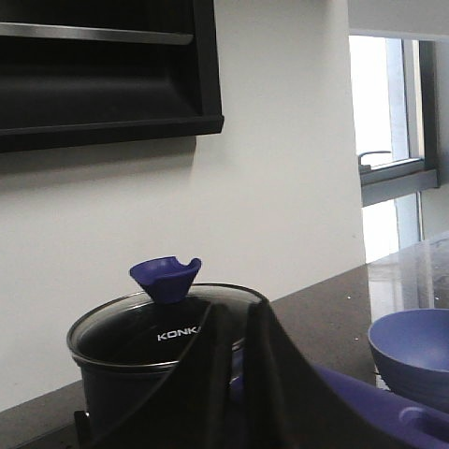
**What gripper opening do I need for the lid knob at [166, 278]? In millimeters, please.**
About 48 mm.

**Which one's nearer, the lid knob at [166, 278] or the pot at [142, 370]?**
The pot.

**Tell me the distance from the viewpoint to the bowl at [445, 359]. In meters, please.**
About 0.522 m.

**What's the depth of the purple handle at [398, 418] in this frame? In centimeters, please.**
About 21.2 cm.

